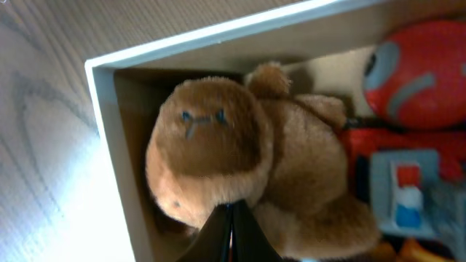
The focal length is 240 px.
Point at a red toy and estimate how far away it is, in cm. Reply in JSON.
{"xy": [415, 84], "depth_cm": 11.6}
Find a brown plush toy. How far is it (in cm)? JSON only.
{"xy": [245, 145], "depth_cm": 9.7}
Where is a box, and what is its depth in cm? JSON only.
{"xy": [317, 35], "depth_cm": 11.5}
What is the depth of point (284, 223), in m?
0.110
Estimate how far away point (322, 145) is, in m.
0.118
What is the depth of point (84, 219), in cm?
20.1
